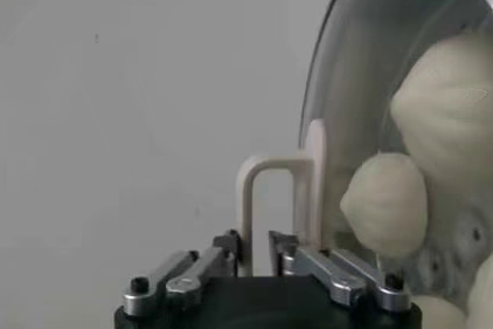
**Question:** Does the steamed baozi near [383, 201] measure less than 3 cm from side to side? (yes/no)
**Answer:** No

